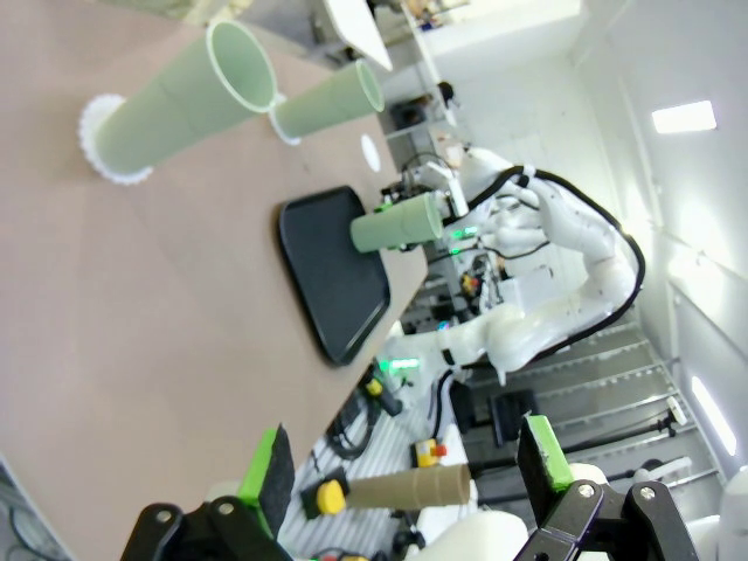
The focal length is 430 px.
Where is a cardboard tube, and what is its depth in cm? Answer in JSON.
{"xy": [440, 485], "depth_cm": 76.1}
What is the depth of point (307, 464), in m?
0.735
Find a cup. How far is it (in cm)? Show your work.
Pixel: (411, 221)
Opposite edges: (389, 207), (401, 243)
Apparent size = sqrt((401 - 389)^2 + (243 - 207)^2) = 38 px
Actual size: about 6.9 cm
Depth = focal length * actual size / apparent size = 430 * 6.9 / 38 = 78.1 cm
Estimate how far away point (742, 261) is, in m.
2.353
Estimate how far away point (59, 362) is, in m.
0.253
